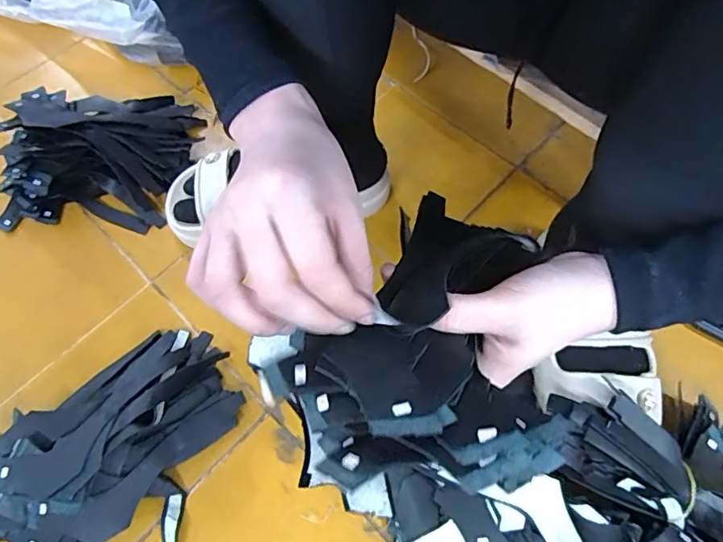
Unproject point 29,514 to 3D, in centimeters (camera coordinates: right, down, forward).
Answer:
(-27.0, 19.8, 42.1)

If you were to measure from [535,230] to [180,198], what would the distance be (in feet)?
1.31

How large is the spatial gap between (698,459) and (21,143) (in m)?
0.73

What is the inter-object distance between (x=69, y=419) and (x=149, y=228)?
0.22m

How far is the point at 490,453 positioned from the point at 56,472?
0.38 metres

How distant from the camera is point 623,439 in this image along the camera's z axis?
0.42 metres

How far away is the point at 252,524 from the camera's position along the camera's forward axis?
46.8 centimetres

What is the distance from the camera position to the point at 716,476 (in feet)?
1.47

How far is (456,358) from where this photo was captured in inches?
10.46

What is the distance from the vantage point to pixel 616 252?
28.6 centimetres

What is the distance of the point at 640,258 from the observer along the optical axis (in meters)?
0.28

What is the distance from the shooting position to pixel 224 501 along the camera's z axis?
47.5 centimetres

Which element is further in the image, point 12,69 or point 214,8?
point 12,69

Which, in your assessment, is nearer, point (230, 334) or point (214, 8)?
point (214, 8)

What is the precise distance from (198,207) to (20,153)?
0.22 metres

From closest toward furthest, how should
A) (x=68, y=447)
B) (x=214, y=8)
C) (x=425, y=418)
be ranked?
(x=425, y=418) < (x=214, y=8) < (x=68, y=447)

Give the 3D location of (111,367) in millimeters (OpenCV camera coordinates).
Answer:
(-249, 96, 512)

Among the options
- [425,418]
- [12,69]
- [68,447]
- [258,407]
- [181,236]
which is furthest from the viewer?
[12,69]

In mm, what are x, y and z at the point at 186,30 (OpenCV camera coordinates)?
(-108, -149, 307)

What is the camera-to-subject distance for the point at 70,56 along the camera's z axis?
730 mm

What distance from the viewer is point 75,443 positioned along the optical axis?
1.460 feet

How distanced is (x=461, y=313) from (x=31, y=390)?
46.3 cm

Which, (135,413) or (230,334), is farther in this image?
(230,334)
